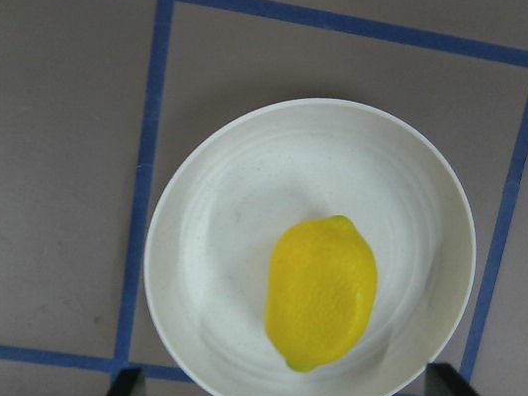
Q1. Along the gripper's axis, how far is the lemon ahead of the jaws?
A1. 7.9 cm

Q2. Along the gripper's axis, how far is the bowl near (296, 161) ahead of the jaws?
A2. 13.0 cm

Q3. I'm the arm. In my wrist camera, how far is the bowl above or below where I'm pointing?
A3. up 7.4 cm

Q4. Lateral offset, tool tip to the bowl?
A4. right 1.7 cm

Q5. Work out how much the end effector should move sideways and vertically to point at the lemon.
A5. right 2.7 cm; up 1.6 cm

